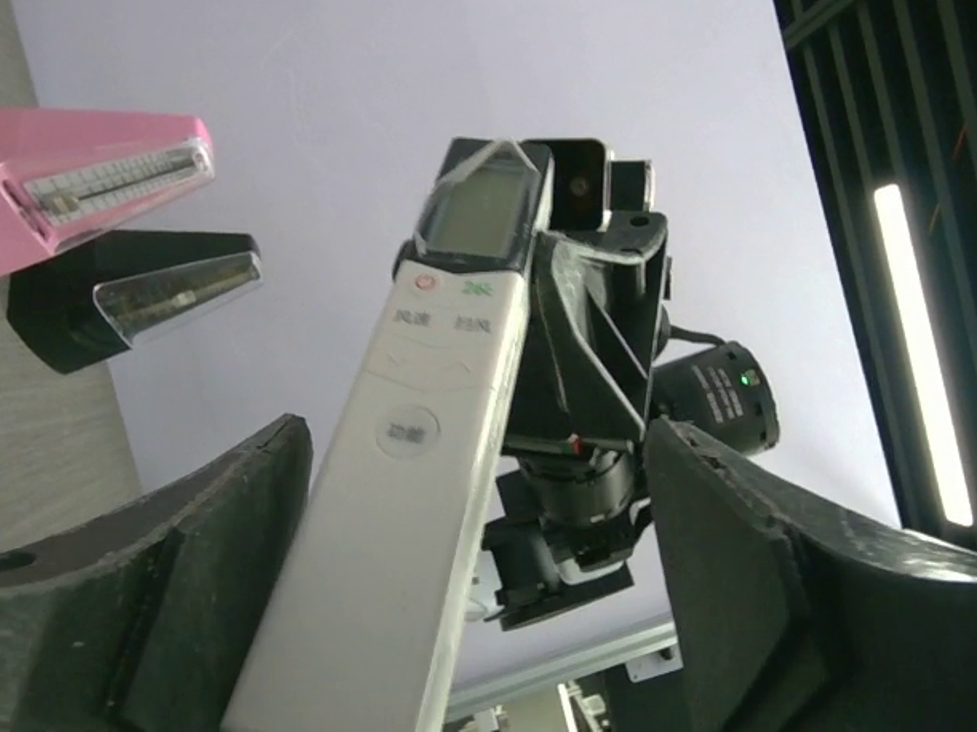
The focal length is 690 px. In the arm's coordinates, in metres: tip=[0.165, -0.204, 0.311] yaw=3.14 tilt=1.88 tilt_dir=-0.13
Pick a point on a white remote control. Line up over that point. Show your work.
White remote control: pixel (349, 667)
Where the gripper would land: (487, 435)
Offset right in the image ≈ 0.042 m (as if seen from straight overhead; perspective puts the point's pixel left of the landing spot)
Offset up in the image ≈ -0.024 m
Image right, in the arm's axes = (cos(yaw), sin(yaw)) = (cos(3.14), sin(3.14)) = (-1.000, 0.002)
Image up, in the arm's axes = (-sin(yaw), cos(yaw)) = (-0.002, -1.000)
Move = offset right × image right + offset up × image up = 0.042 × (-1.000, 0.002) + (-0.024) × (-0.002, -1.000) = (-0.042, 0.024) m
New position = tip + move = (0.165, -0.204) + (-0.042, 0.024) = (0.123, -0.180) m
Length of the move = √((-0.042)² + 0.024²) = 0.048 m
Lined up before the move (within 0.02 m)? 0.048 ≥ 0.02, so no
